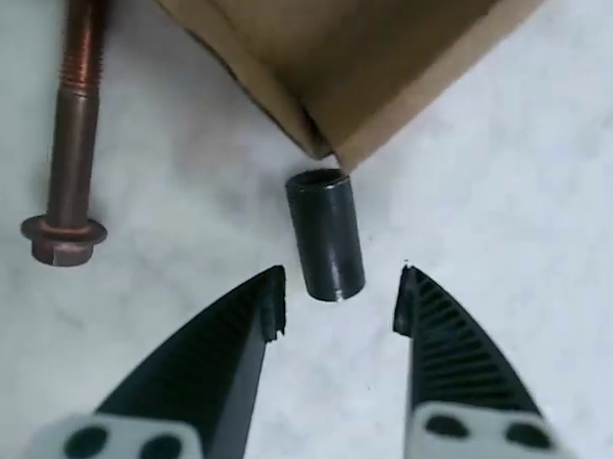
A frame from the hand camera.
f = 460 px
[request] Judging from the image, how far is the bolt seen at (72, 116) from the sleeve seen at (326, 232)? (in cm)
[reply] About 7.6 cm.
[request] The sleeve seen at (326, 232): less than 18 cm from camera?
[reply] Yes
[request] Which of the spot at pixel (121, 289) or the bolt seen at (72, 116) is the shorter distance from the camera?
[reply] The bolt seen at (72, 116) is closer to the camera.
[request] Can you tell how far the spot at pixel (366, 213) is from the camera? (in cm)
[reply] Approximately 14.3 cm.
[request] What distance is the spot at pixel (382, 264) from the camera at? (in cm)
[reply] It's about 14.9 cm away.
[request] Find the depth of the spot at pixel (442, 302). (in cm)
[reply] It's roughly 11.6 cm from the lens.
